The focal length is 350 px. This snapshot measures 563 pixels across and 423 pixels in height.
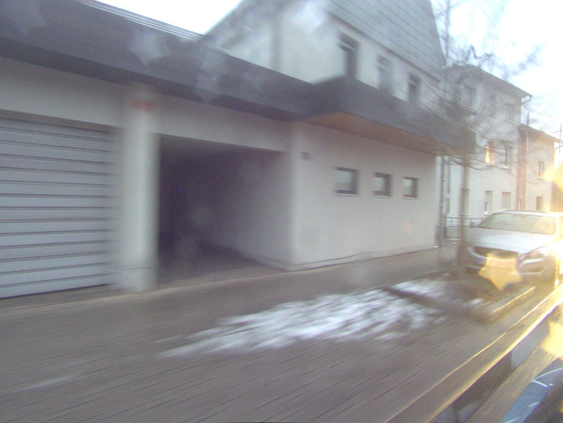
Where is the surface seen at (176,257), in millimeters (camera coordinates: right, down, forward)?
(-2501, 1053, 8210)

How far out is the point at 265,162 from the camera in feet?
26.8

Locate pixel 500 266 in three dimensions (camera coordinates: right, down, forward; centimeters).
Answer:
(440, 106, 729)

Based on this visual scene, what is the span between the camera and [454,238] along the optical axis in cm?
1597

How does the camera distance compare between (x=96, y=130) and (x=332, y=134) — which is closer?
(x=96, y=130)

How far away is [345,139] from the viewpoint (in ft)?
27.7

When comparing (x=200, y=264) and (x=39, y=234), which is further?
(x=200, y=264)

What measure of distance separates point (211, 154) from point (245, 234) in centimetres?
282

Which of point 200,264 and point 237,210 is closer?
point 200,264

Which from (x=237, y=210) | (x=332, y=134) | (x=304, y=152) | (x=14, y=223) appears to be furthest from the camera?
(x=237, y=210)

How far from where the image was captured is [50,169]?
4741mm

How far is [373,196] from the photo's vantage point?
30.9 feet

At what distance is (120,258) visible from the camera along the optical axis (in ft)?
17.0

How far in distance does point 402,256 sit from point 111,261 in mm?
7500

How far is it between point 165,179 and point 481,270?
10.6 metres

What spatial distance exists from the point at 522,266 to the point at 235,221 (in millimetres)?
6337

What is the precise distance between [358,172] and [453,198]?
443 inches

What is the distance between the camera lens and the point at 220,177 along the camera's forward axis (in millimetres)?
9953

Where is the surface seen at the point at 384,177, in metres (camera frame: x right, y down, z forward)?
(2.93, -0.95, 10.14)

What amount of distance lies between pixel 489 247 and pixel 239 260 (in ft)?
17.5

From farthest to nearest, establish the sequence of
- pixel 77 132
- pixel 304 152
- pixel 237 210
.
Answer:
pixel 237 210, pixel 304 152, pixel 77 132

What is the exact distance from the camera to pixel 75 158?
4965 millimetres

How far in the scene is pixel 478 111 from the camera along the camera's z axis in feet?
19.5
